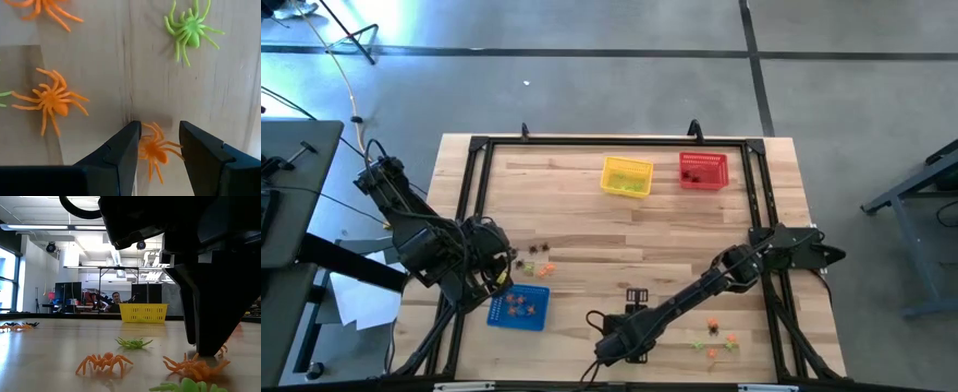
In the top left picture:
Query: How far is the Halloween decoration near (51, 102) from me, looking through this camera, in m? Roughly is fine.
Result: 0.09 m
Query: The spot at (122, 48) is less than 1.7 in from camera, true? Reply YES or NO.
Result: NO
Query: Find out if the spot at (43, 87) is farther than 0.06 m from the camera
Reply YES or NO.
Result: YES
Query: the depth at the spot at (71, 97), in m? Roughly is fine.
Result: 0.09 m
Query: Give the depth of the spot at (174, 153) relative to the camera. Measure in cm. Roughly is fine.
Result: 11 cm
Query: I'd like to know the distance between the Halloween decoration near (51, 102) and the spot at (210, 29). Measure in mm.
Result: 88 mm
